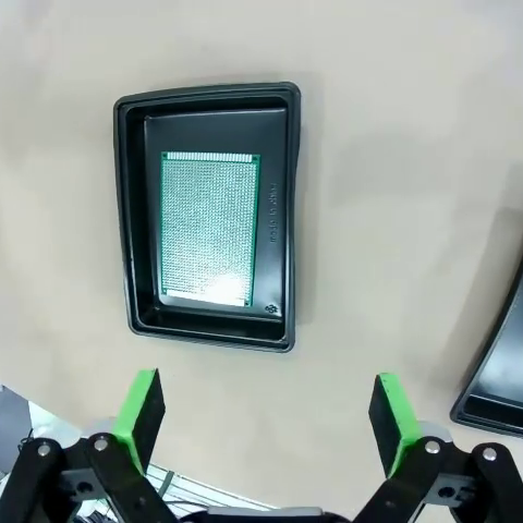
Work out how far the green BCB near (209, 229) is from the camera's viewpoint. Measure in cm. 30.1
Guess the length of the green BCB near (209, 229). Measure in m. 0.117
